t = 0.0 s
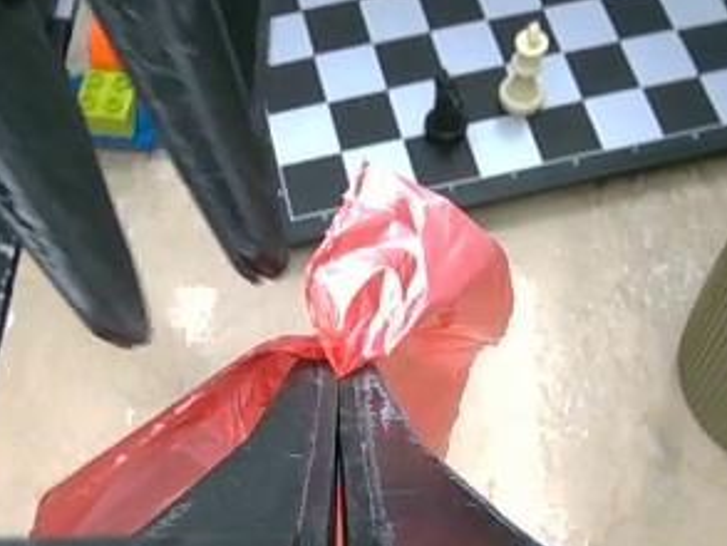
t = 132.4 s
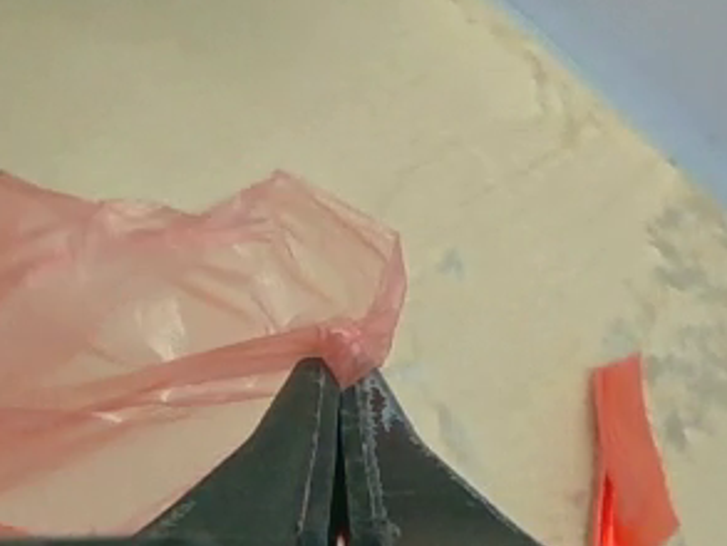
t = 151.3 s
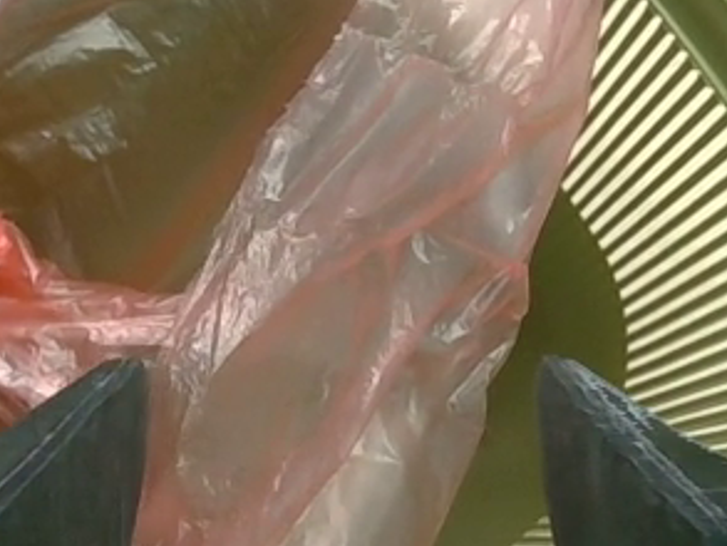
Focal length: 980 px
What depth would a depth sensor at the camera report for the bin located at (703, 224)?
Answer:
Approx. 0.251 m
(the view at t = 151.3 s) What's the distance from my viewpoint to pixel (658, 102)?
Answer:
Approx. 0.247 m
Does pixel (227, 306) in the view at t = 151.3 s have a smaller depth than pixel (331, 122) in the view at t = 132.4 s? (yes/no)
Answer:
Yes
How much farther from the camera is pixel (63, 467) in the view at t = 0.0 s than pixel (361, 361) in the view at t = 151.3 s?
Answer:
0.302 m
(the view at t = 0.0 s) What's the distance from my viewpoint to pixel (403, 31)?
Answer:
Approx. 0.587 m
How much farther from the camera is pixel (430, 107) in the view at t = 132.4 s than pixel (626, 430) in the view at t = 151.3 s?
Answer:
0.450 m
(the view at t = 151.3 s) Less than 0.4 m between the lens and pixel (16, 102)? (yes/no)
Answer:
Yes
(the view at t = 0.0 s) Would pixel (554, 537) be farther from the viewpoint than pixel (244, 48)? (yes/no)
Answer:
Yes
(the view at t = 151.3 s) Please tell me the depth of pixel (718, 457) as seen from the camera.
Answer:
Approx. 0.103 m
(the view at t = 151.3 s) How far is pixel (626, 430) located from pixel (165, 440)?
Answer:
Approx. 0.087 m
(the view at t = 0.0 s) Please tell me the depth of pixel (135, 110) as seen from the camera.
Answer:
Approx. 0.557 m
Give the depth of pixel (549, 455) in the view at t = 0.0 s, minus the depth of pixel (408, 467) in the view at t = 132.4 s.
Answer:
0.389 m
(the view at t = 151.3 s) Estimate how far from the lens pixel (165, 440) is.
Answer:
Approx. 0.170 m
